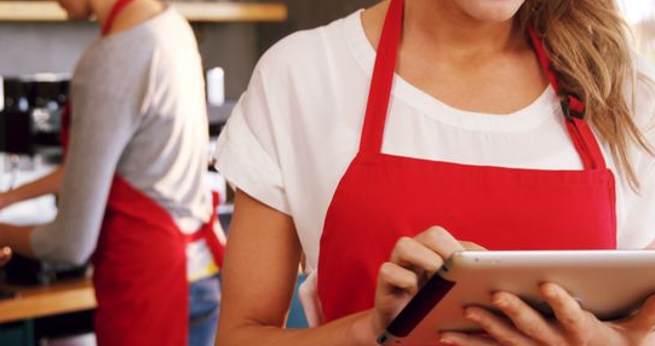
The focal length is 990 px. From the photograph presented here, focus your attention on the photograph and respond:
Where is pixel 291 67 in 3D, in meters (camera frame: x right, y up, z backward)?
(-0.04, 0.13, -1.22)

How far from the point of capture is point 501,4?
113cm

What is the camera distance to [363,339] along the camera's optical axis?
3.43 ft

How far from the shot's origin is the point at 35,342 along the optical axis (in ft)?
9.27

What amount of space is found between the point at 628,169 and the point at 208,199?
142cm

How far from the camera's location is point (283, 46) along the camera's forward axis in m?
1.24

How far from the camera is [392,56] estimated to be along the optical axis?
124cm

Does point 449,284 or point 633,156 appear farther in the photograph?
point 633,156

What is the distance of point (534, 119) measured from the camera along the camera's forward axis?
4.11 feet

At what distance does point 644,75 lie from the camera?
1.29 metres

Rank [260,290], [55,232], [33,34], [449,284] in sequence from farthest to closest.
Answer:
[33,34]
[55,232]
[260,290]
[449,284]

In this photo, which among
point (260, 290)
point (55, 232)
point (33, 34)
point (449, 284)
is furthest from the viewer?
point (33, 34)

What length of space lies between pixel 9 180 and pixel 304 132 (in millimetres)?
2542

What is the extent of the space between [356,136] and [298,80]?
10cm

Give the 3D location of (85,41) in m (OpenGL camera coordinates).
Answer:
(-0.93, 0.50, -3.79)

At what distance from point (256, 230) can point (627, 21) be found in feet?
1.98

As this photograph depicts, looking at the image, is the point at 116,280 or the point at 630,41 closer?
the point at 630,41

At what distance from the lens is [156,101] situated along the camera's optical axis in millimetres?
2232

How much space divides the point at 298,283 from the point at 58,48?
2.09 metres

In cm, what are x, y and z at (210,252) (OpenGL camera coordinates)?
(-30, -20, -249)

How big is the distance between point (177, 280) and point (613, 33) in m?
1.36

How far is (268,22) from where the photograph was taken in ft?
12.9

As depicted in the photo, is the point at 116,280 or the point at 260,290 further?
the point at 116,280
